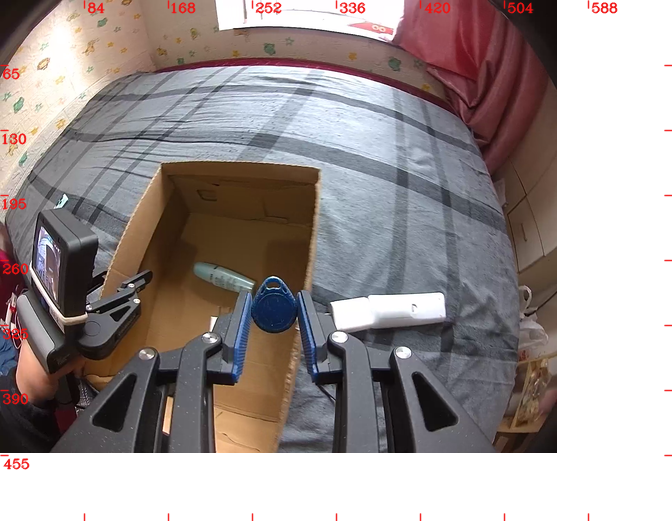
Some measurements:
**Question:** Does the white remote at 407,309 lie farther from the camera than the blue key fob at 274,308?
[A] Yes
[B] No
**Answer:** [A]

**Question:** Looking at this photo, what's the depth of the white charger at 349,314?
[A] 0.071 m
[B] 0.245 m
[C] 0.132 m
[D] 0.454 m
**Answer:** [B]

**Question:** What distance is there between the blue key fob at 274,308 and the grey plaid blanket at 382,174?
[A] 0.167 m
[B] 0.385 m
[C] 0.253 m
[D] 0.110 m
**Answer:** [B]

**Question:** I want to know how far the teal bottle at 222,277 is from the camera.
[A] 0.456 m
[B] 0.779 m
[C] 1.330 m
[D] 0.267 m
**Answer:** [D]

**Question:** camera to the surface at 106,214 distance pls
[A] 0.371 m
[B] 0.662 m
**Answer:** [A]

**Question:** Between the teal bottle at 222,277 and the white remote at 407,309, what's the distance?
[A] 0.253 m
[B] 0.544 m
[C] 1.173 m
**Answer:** [A]

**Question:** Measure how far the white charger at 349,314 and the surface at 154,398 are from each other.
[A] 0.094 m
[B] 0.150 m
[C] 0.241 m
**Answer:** [C]

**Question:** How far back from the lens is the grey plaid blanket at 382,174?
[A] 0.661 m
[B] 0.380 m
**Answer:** [B]

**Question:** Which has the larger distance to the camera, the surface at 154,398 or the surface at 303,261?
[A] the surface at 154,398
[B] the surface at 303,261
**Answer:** [B]

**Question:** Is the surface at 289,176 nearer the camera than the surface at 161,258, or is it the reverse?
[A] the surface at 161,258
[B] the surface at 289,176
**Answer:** [B]

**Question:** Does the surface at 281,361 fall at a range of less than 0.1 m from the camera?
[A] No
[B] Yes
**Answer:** [A]

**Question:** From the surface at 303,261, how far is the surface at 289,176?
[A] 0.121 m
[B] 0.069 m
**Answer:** [A]

